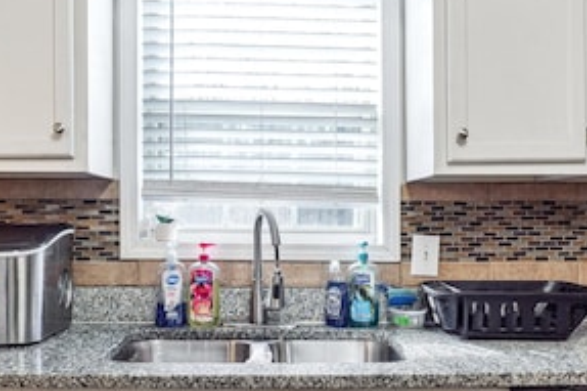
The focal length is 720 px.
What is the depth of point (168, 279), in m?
2.06
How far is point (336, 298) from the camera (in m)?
2.08
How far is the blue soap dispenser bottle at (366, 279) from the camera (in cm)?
206.8
